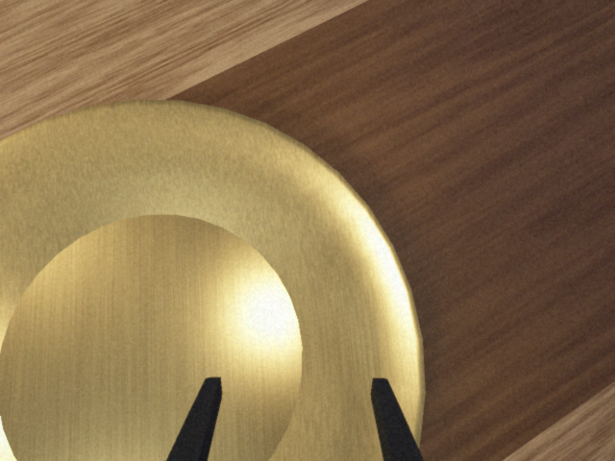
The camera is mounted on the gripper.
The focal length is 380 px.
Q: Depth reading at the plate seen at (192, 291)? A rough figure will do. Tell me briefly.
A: Estimated at 172 millimetres.
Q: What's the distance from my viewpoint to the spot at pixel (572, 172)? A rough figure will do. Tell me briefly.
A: Roughly 193 millimetres.
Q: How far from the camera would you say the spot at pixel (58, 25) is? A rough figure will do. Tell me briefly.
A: Depth: 200 millimetres.
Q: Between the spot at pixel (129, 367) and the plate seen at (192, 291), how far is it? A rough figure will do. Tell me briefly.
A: 41 millimetres
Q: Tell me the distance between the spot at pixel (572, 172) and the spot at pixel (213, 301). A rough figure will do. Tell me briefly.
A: Best guess: 189 millimetres.
